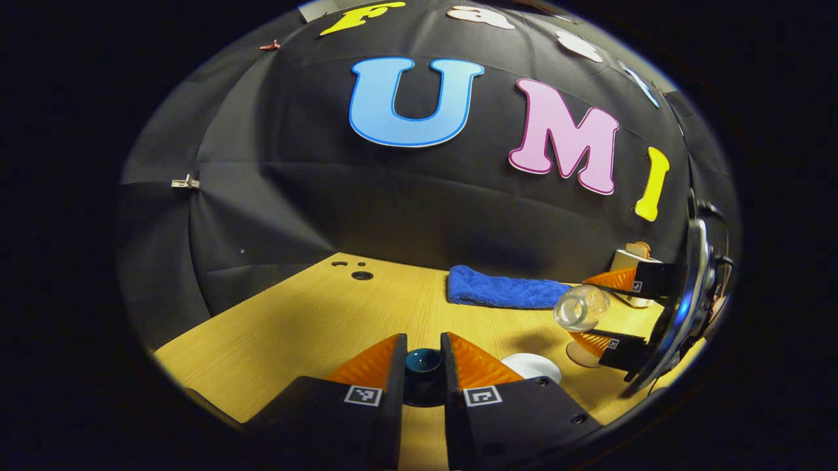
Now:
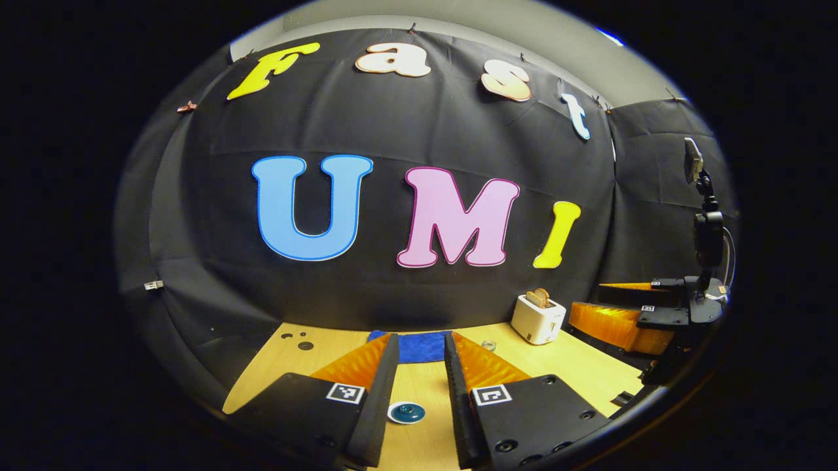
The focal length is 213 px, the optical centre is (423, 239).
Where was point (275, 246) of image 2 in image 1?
[365, 131]
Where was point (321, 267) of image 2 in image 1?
[414, 161]
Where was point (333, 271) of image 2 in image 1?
[428, 167]
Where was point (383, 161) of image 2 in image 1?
[493, 70]
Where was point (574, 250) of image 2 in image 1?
[665, 208]
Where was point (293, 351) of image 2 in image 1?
[343, 280]
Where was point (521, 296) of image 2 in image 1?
[620, 249]
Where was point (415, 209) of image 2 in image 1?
[528, 111]
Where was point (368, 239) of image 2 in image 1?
[477, 132]
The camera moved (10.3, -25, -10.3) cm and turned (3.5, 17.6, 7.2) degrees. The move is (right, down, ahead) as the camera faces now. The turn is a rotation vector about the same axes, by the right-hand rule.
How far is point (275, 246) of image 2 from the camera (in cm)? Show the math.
In image 1: (365, 131)
Lens distortion: too large to triangulate
Depth ≈ 46.1 cm
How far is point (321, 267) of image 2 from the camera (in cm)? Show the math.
In image 1: (414, 161)
Lens distortion: too large to triangulate
Depth ≈ 53.2 cm
